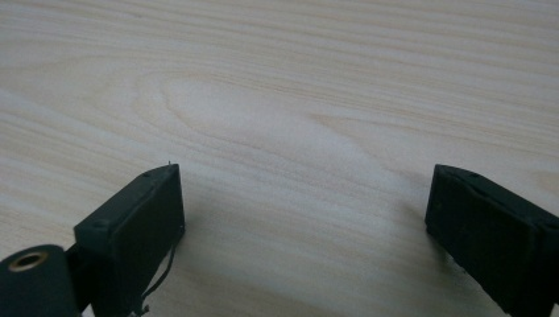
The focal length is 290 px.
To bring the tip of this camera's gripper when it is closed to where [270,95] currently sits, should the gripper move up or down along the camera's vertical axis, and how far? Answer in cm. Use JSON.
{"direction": "up", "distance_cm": 3.5}

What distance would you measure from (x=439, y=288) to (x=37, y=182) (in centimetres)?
14.8

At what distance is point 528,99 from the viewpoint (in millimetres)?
127

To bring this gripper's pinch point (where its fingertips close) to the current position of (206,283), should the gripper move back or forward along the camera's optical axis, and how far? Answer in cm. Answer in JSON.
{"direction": "back", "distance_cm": 2.1}

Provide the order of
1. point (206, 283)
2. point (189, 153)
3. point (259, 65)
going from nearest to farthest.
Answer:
point (206, 283) → point (189, 153) → point (259, 65)

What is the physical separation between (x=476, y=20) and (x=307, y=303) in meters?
0.167

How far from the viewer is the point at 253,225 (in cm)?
10.1

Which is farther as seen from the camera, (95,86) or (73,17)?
(73,17)

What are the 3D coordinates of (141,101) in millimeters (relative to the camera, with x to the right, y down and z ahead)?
(-61, -26, 128)

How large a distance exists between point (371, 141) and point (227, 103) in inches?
2.51

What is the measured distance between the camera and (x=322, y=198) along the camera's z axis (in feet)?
0.346

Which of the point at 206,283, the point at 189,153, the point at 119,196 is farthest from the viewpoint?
the point at 189,153

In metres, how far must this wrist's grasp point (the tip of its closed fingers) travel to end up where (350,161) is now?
0.020

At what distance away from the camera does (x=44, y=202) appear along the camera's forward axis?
105 millimetres

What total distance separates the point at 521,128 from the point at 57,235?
0.607 feet

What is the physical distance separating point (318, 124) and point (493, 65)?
94 mm

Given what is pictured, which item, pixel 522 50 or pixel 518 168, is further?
pixel 522 50

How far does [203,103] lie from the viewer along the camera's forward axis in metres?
0.127

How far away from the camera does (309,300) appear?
89 millimetres

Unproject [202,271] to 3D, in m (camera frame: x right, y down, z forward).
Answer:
(-0.025, 0.037, 0.093)

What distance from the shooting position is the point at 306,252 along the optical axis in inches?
3.79

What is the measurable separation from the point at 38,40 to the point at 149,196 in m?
0.142

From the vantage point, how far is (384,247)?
9.7cm

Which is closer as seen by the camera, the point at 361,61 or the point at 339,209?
the point at 339,209

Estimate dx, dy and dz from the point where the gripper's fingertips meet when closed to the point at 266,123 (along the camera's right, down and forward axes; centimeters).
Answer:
(-1.4, -2.1, 0.9)

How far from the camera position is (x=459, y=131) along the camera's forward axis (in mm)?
119

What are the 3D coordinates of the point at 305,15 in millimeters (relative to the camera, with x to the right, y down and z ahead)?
(14, -78, 156)
